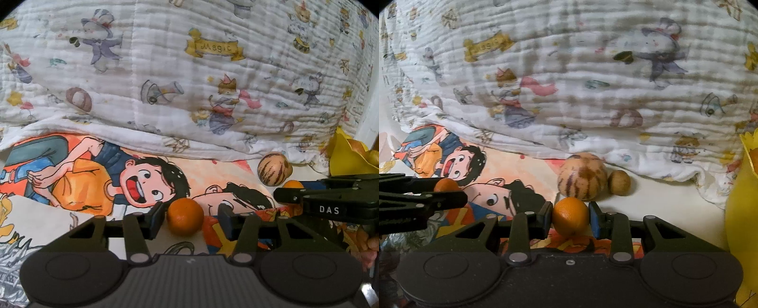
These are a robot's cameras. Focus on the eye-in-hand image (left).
Which one is more in the foreground, the cartoon mat at <95, 180> or the orange at <185, 217>? Answer: orange
The orange at <185, 217> width (metres)? Answer: 0.033
how far between the orange at <185, 217> and the cartoon mat at <95, 180>
Measure in metres. Answer: 0.104
